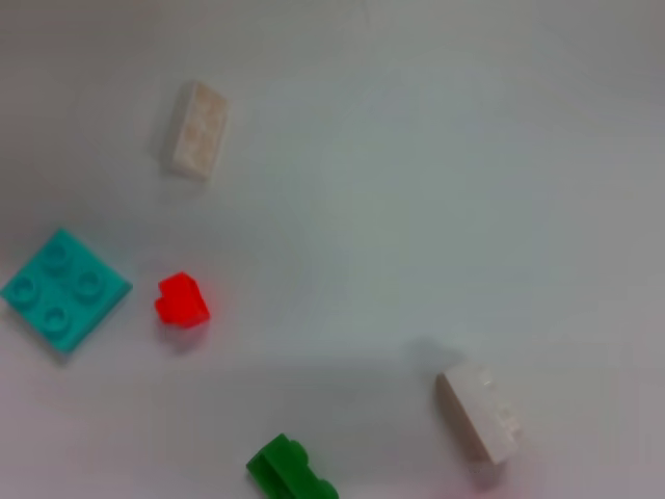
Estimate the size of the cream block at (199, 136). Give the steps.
Physical span ≈ 3.2 cm
Edges: (191, 175), (211, 89)
Span in pixels = sqrt((211 - 191)^2 + (175 - 89)^2) = 88 px
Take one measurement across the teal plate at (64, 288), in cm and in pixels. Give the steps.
Physical span ≈ 3.2 cm
Edges: (31, 326), (97, 257)
Span in pixels = sqrt((97 - 31)^2 + (326 - 257)^2) = 95 px
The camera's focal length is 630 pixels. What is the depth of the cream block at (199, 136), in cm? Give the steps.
Depth = focal length * physical span / span in pixels = 630 * 3.2 / 88 = 22.9 cm
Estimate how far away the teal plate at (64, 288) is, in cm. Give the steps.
Depth = focal length * physical span / span in pixels = 630 * 3.2 / 95 = 21.2 cm
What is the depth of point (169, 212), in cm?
23.2
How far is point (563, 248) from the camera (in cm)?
22.1
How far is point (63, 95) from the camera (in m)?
0.244
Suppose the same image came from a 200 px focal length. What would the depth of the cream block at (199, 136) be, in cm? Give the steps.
Depth = focal length * physical span / span in pixels = 200 * 3.2 / 88 = 7.3 cm
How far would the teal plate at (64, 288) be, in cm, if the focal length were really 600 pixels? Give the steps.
Depth = focal length * physical span / span in pixels = 600 * 3.2 / 95 = 20.2 cm
